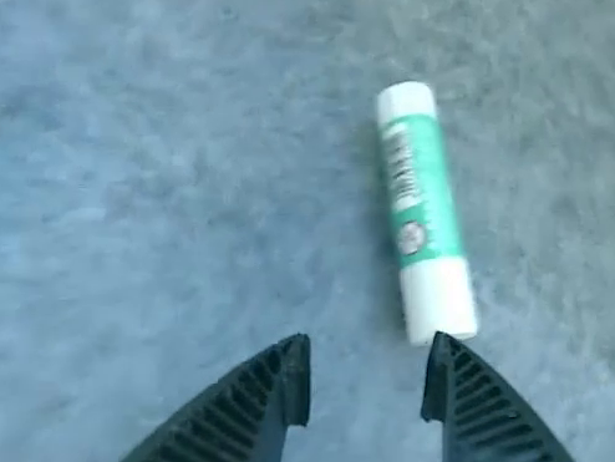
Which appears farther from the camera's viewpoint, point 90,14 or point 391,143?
point 90,14

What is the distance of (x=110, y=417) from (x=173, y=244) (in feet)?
0.177

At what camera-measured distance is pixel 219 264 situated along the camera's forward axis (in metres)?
0.179

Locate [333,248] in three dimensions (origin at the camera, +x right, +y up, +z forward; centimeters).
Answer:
(0.8, -0.6, 18.0)

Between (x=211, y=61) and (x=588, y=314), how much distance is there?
0.507 ft

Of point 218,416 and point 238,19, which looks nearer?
point 218,416

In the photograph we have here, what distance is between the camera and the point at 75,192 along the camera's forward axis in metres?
0.191

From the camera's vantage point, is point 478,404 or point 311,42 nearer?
point 478,404

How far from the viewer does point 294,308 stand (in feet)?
0.568

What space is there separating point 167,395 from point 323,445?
0.155ft

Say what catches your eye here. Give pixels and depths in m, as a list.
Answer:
- glue stick [423,212]: 0.163 m

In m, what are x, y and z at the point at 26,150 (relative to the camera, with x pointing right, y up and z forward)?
(-0.094, 0.027, 0.198)

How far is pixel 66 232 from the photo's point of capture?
7.32 inches

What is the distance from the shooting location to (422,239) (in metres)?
0.161

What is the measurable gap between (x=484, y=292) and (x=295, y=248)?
0.061 meters

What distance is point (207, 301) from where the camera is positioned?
0.575ft

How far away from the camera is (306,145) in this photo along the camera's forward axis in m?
0.194

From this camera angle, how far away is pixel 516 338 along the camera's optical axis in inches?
6.55
